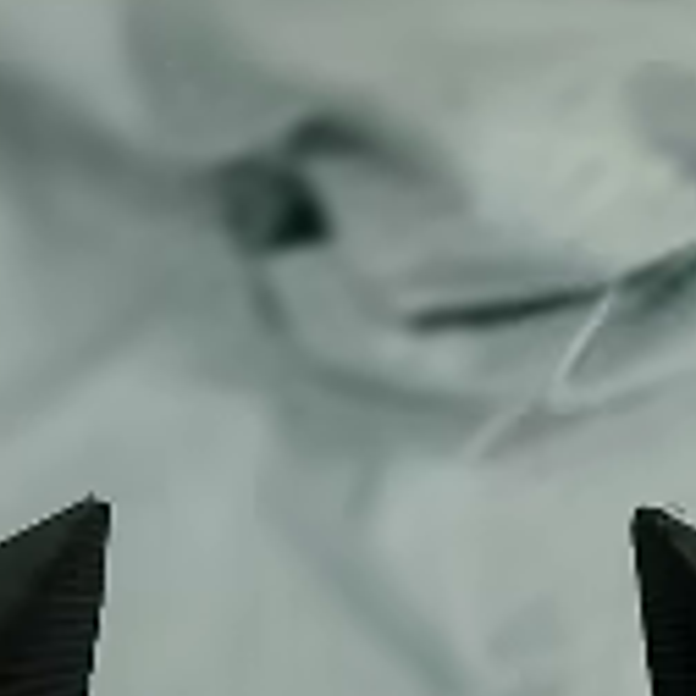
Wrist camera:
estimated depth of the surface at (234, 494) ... 31.8 centimeters
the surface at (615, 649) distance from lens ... 38.6 centimeters
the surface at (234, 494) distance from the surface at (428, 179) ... 9.3 centimeters
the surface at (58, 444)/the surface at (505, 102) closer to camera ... the surface at (58, 444)
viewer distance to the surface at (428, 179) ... 33.7 centimeters
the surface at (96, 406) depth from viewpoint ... 29.8 centimeters
